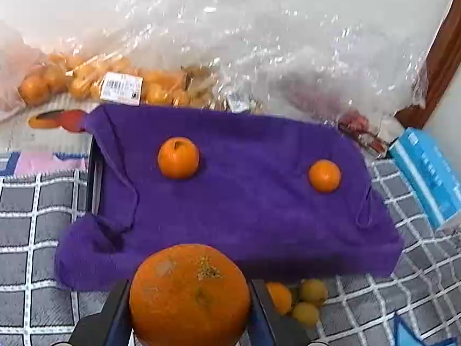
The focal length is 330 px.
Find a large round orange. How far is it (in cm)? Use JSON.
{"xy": [189, 300], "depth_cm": 9.6}
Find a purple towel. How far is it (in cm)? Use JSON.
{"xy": [249, 200], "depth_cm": 35.0}
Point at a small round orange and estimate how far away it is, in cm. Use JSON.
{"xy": [324, 176], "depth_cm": 37.0}
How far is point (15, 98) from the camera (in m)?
0.352
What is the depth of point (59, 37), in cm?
42.5
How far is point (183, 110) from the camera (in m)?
0.385
